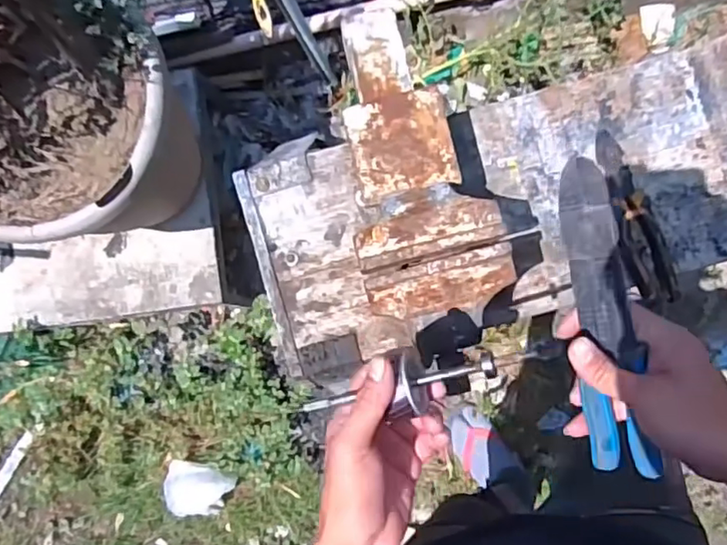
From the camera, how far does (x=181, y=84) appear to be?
130.4 centimetres

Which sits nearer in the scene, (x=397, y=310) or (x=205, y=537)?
(x=397, y=310)

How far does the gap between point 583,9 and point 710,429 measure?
112.1 centimetres

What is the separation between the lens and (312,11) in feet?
4.38

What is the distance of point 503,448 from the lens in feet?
4.24

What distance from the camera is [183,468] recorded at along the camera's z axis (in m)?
1.34

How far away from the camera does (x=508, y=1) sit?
1.27m

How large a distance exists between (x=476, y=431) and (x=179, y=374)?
706 millimetres

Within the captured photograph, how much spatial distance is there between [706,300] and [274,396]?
1.00 meters

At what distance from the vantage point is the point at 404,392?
419 millimetres

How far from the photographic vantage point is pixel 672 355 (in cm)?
38.8

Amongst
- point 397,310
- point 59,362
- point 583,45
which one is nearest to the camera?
point 397,310

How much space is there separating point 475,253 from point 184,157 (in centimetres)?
80.9

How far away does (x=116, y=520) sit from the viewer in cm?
139.0

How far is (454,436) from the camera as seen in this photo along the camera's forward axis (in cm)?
129.2

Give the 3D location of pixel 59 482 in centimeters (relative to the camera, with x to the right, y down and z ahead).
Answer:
(-75.7, 52.7, 147.1)

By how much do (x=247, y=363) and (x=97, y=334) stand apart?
370mm

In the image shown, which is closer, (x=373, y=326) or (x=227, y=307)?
(x=373, y=326)

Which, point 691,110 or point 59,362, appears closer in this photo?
point 691,110

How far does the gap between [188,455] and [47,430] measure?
355mm

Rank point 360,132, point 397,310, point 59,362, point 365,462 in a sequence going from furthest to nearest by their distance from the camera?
point 59,362 → point 360,132 → point 397,310 → point 365,462

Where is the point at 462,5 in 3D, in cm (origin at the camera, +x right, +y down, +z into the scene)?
(21.0, -54.5, 127.5)

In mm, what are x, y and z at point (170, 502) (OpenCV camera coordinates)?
(-452, 546, 1365)
